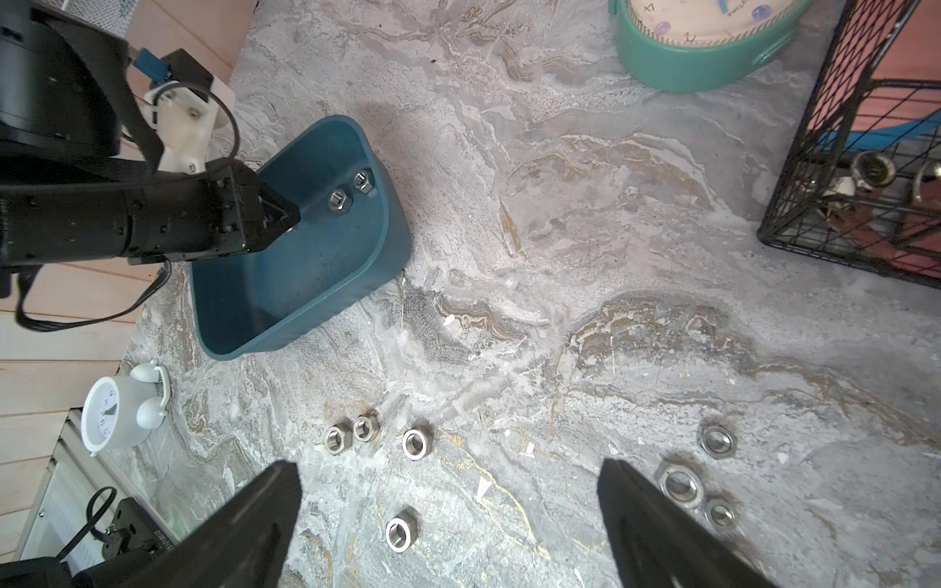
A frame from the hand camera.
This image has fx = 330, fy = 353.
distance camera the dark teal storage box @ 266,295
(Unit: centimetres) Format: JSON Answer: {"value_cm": 40.0}
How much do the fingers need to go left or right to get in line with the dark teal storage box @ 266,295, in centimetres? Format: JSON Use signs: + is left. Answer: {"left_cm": 22.8}
